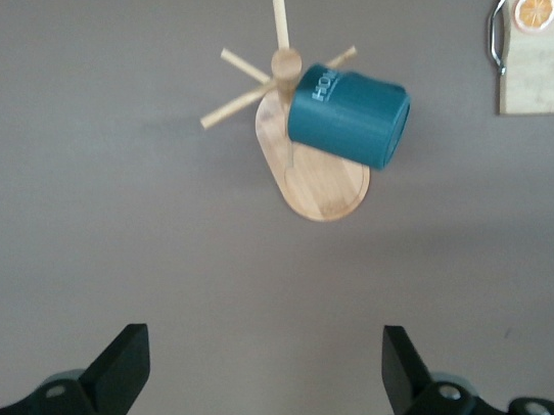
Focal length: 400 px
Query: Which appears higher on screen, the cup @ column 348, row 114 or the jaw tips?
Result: The cup @ column 348, row 114
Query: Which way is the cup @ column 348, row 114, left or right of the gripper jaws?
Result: Right
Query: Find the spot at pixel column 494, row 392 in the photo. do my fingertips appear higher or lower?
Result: Higher
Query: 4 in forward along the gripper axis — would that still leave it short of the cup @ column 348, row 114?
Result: Yes
